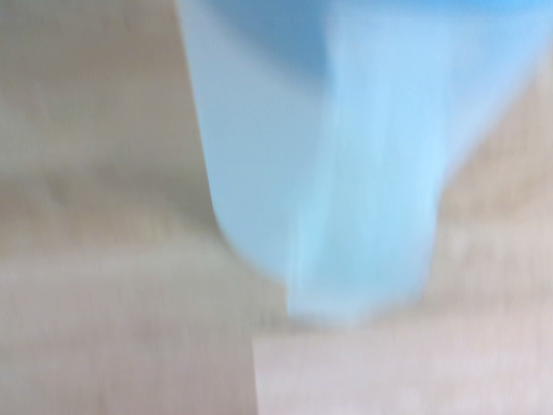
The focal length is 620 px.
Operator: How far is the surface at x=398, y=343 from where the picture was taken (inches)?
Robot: roughly 12.4 inches
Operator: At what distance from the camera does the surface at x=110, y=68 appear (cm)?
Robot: roughly 34.3 centimetres
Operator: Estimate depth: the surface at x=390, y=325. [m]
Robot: roughly 0.318 metres
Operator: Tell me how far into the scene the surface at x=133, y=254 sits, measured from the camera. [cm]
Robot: roughly 31.4 centimetres
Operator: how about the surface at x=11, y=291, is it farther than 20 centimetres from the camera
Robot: yes
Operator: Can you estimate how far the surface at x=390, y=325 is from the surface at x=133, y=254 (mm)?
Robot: roughly 136 millimetres
